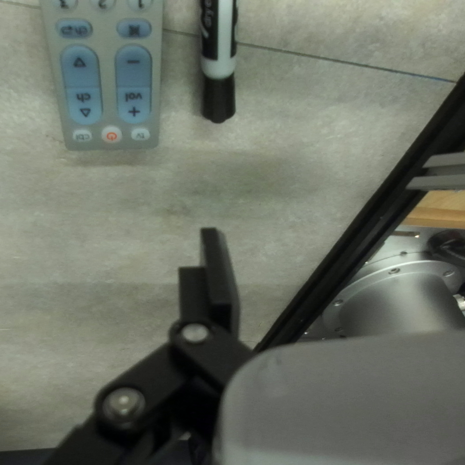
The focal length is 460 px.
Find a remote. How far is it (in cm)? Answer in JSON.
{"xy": [109, 94], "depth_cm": 20.9}
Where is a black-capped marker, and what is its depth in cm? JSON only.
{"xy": [218, 65], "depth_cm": 21.0}
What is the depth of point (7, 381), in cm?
47.1
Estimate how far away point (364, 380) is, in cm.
7.4
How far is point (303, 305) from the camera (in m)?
0.41
